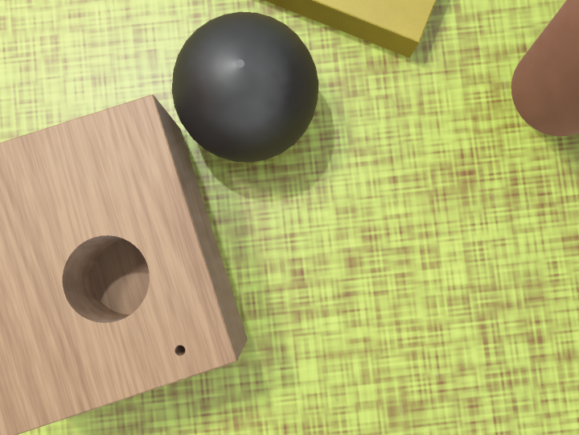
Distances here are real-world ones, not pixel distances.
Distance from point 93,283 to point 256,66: 123 mm
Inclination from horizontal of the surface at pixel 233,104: 26°
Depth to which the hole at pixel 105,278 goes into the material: 34 mm
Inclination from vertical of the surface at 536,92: 7°
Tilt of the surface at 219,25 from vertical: 49°
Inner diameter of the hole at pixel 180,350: 4 mm
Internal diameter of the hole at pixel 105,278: 35 mm
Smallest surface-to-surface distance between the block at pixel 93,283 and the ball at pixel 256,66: 4 mm
